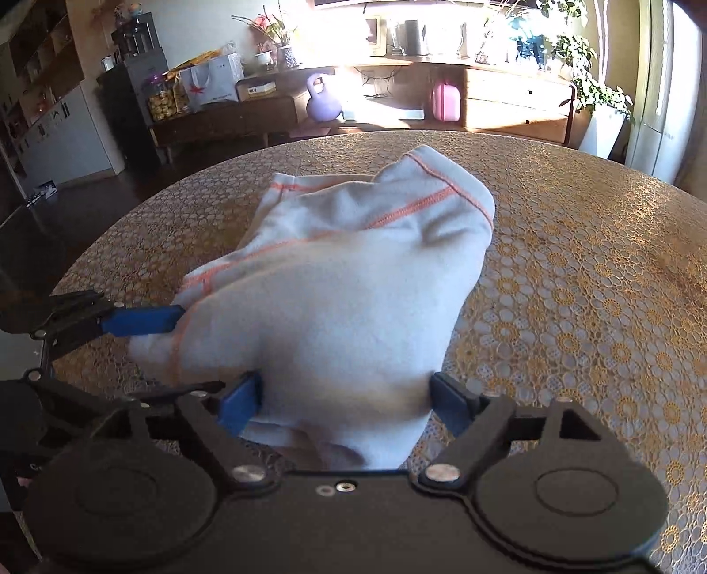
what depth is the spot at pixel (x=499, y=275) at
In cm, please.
25.0

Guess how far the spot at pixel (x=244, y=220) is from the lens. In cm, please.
36.1

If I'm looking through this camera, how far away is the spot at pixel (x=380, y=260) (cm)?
18.2

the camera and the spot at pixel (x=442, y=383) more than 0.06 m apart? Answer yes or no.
yes

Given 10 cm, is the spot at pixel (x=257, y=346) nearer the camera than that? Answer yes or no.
no

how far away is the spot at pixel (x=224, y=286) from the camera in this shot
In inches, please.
8.0

